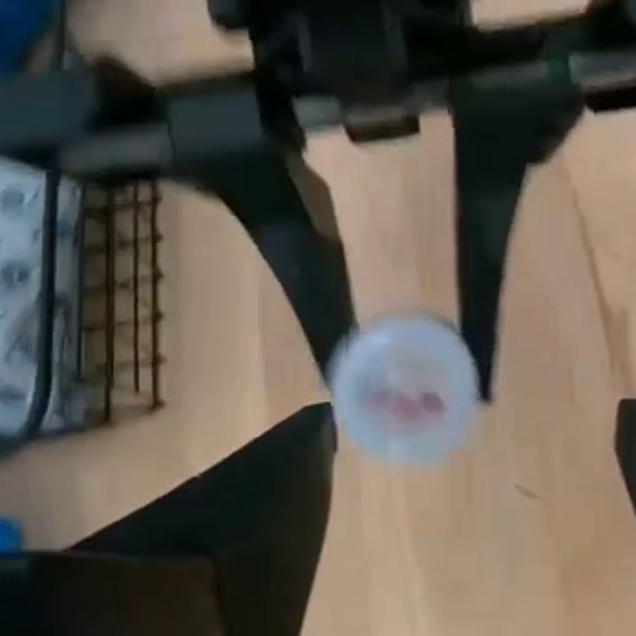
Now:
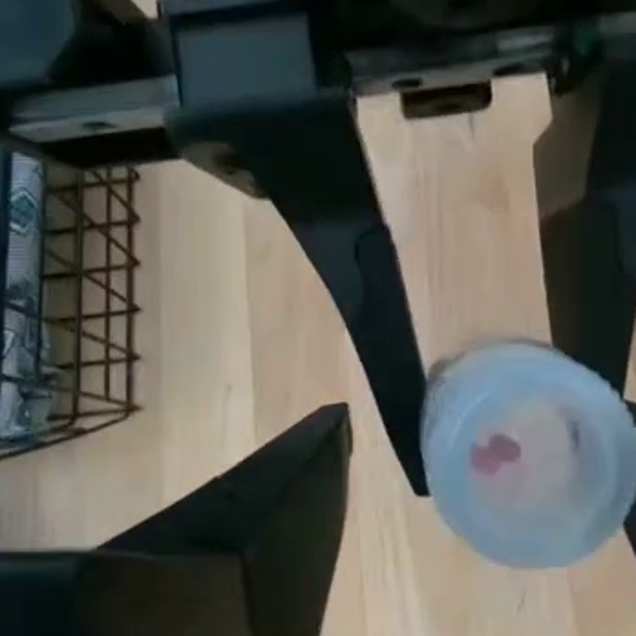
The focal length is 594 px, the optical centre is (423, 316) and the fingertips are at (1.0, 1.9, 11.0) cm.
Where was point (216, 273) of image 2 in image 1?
[231, 283]
